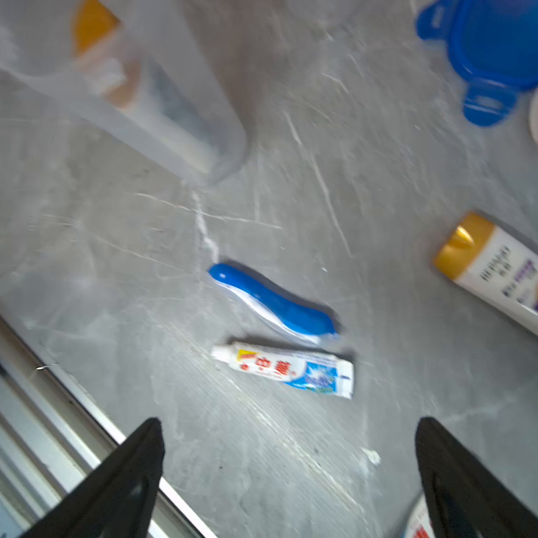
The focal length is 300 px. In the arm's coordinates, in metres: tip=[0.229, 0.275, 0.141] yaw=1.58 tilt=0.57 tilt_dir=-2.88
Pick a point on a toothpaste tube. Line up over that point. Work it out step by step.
Toothpaste tube: pixel (309, 370)
Where the gripper would land: (319, 352)
Gap right in the picture ≈ -0.007 m
Gap up in the picture ≈ -0.012 m
Picture right, in the arm's axes = (cos(yaw), sin(yaw)) = (cos(1.58), sin(1.58)) = (-0.009, 1.000)
Picture up, in the arm's axes = (-sin(yaw), cos(yaw)) = (-1.000, -0.009)
Move = gap right × picture right + gap up × picture up = -0.007 × (-0.009, 1.000) + (-0.012) × (-1.000, -0.009) = (0.012, -0.007) m
New position = tip + move = (0.229, 0.275) + (0.012, -0.007) = (0.241, 0.268) m
Distance to move = √(0.012² + (-0.007)²) = 0.014 m
Lined up before moving (within 0.02 m)? 0.014 < 0.02, so yes
